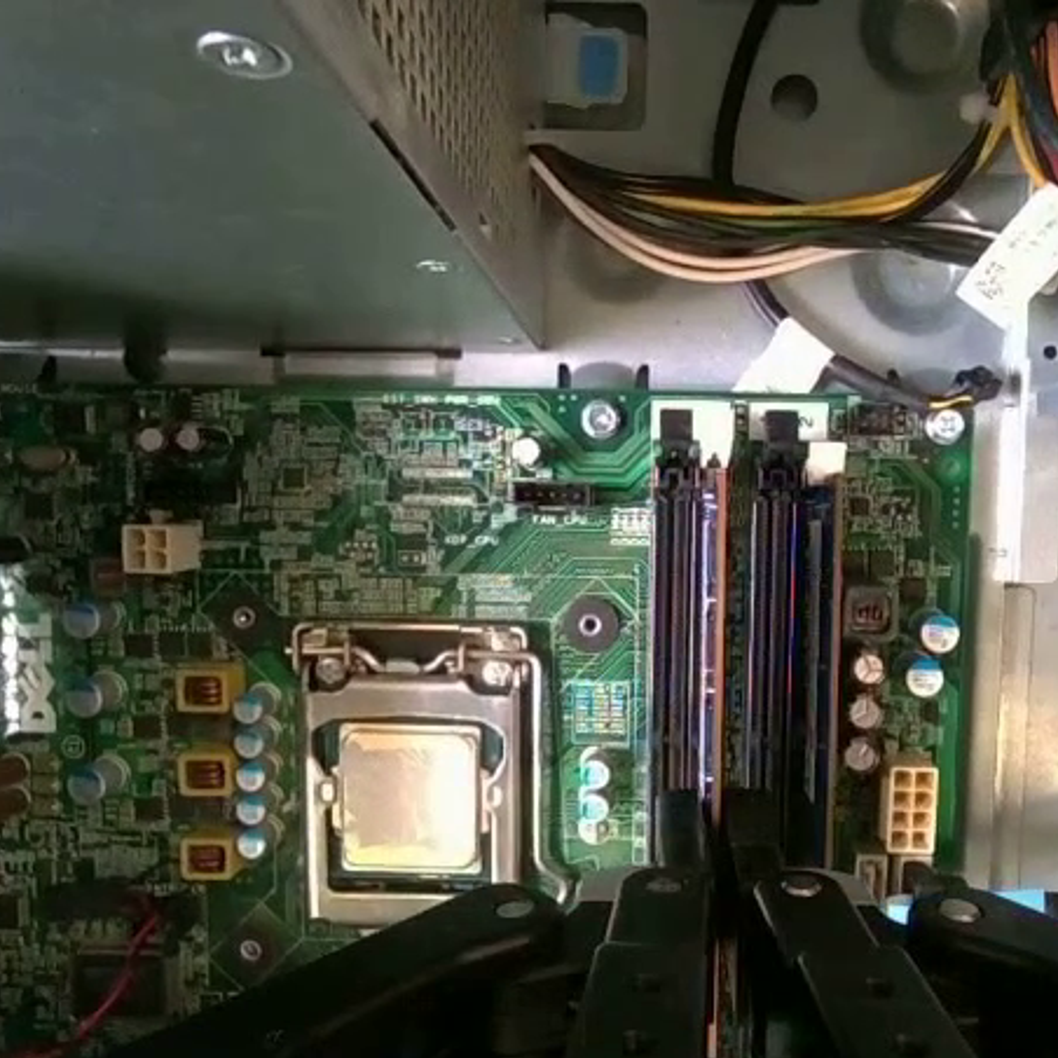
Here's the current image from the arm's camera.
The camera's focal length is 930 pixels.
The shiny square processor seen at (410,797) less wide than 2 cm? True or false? false
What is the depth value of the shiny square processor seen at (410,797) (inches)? 7.8 in
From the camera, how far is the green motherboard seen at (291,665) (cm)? 19.9 cm
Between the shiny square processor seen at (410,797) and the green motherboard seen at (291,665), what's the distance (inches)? 1.5 in
